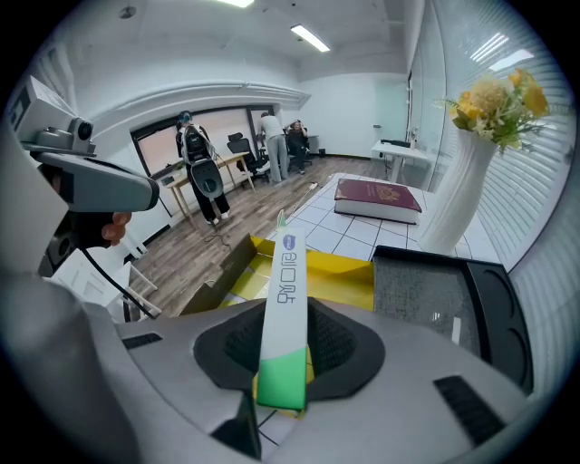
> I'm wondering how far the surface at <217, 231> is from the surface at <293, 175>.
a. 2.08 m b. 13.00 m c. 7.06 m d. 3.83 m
a. 2.08 m
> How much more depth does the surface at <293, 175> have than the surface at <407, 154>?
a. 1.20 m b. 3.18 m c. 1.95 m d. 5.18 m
c. 1.95 m
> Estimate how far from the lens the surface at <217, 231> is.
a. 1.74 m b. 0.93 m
a. 1.74 m
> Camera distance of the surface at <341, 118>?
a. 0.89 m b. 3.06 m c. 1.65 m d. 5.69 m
b. 3.06 m
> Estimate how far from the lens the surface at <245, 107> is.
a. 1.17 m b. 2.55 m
b. 2.55 m
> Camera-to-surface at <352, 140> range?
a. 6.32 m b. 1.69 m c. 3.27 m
c. 3.27 m
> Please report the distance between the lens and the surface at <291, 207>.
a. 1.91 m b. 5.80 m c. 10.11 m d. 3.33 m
a. 1.91 m
